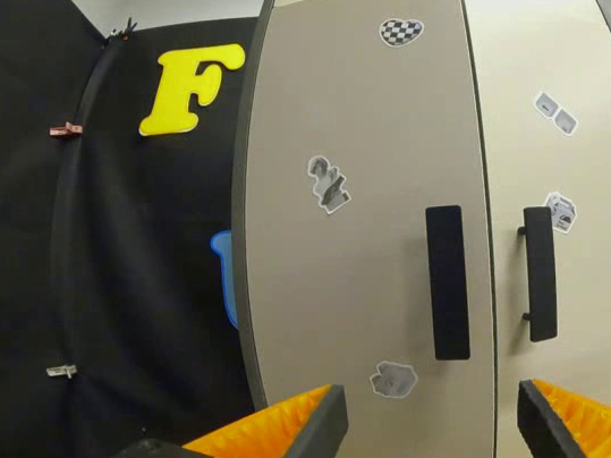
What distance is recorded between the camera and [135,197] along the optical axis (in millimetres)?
941

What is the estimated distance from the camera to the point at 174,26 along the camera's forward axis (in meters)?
1.005

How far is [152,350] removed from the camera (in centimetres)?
92.0

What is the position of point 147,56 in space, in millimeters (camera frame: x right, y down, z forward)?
(-564, -595, 977)

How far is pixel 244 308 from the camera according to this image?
16.47 inches

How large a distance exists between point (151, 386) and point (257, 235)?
828 millimetres

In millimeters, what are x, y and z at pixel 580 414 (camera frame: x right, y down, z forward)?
(89, 79, 85)

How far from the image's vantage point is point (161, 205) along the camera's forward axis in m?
0.955

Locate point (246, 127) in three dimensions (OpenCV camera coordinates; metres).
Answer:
(-0.079, -0.138, 0.431)

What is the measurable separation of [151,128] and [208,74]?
0.814ft

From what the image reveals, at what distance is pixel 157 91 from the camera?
969 mm

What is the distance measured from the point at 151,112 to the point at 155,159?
6.39 inches

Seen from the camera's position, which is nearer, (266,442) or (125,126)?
(266,442)

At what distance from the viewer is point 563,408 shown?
93 mm

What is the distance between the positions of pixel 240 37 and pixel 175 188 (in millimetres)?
570

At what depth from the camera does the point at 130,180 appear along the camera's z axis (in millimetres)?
941

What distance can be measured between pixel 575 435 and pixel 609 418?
1.7 cm

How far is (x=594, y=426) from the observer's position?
0.074 meters

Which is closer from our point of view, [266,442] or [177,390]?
[266,442]

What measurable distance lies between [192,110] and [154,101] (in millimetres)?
132

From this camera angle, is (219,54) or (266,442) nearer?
(266,442)
